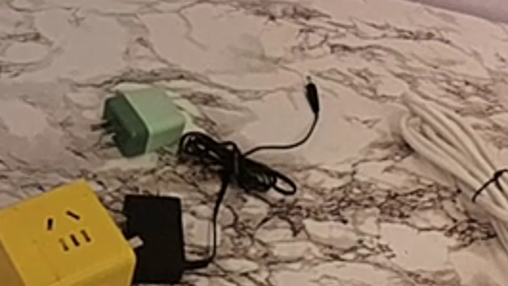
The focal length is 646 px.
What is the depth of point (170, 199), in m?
0.40
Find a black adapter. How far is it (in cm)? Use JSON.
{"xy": [155, 239], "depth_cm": 37.4}
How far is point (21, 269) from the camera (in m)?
0.30
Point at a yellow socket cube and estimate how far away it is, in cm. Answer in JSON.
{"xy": [60, 260], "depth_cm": 31.1}
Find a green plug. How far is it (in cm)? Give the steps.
Location: (144, 118)
Edge pixels: (103, 129), (181, 109)
Apparent span = √((181 - 103)² + (129 - 109)²) = 81 px
True span ≈ 5.7 cm
Depth = focal length × true span / apparent span = 646 × 5.7 / 81 = 45.5 cm
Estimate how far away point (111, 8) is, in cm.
55.4
